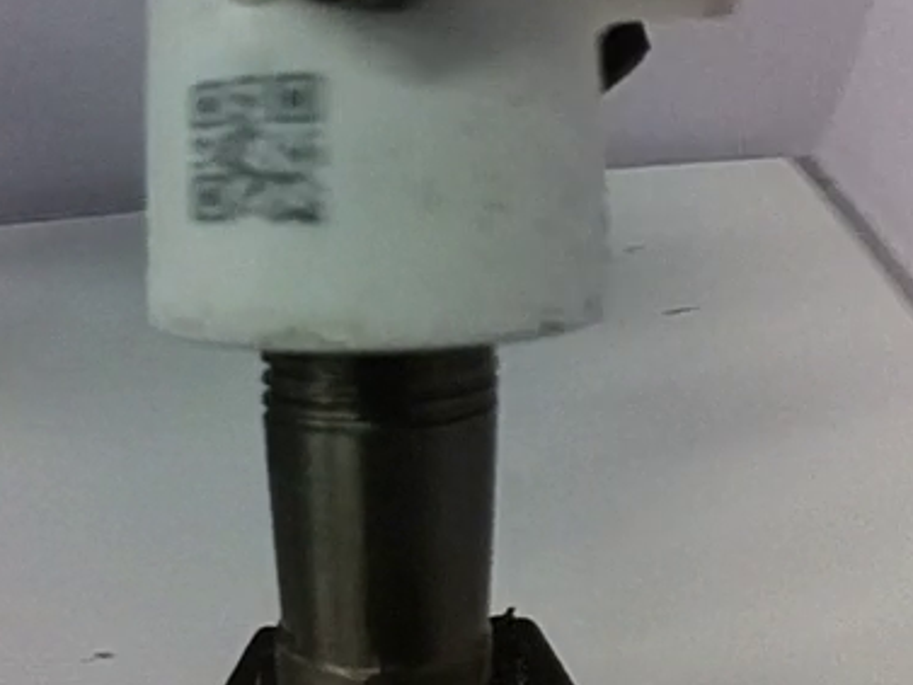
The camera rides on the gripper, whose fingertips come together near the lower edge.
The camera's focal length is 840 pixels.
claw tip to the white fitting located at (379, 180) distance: 0.068 m.
